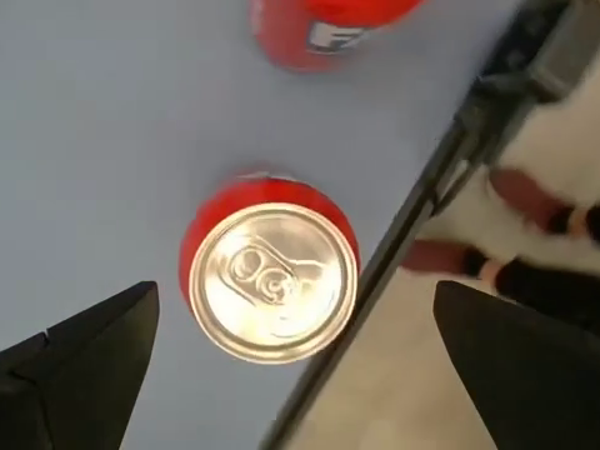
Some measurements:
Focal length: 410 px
- Pushing a blind up over this picture from the bottom, which disappears first: the red can near 308,30 or the placed can near 269,264?
Options: the placed can | the red can
- the placed can
- Tearing strips off a print of this image starting at its top, which of the placed can near 269,264 or the red can near 308,30 is torn away first?
Options: the placed can | the red can
- the red can
